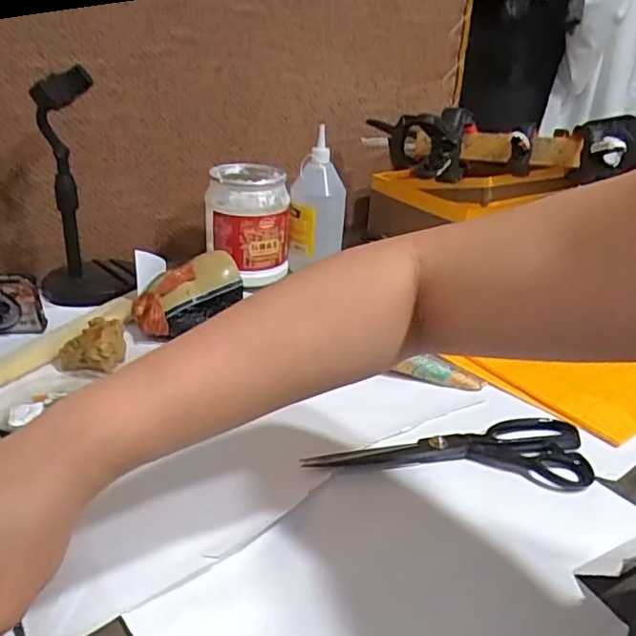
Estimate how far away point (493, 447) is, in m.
0.482
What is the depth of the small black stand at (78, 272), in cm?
69.8
